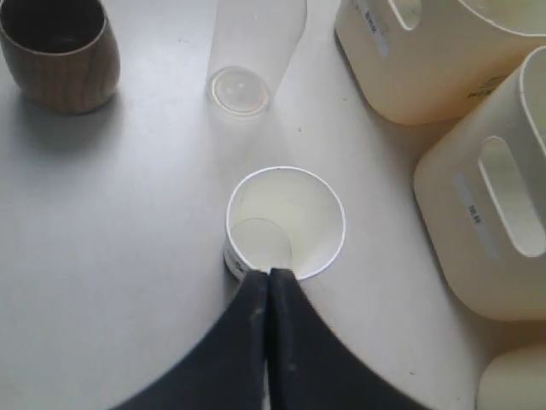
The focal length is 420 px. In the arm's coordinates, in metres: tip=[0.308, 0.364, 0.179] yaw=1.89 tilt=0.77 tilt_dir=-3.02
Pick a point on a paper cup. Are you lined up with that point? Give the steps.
Paper cup: pixel (285, 224)
Where the gripper would land if it went straight down: (210, 335)
Error right in the picture ≈ 0.051 m
Error up in the picture ≈ 0.082 m
Picture right, in the arm's axes = (cos(yaw), sin(yaw)) = (cos(1.89), sin(1.89)) = (-0.314, 0.949)
Picture up, in the arm's axes = (-sin(yaw), cos(yaw)) = (-0.949, -0.314)
Move = error right · picture right + error up · picture up = 0.051 · (-0.314, 0.949) + 0.082 · (-0.949, -0.314) = (-0.094, 0.023) m
Goal = tip + move = (0.308, 0.364) + (-0.094, 0.023) = (0.214, 0.387) m
Distance to move = √((-0.094)² + 0.023²) = 0.097 m
Lined up (within 0.02 m)? 0.097 ≥ 0.02, so no
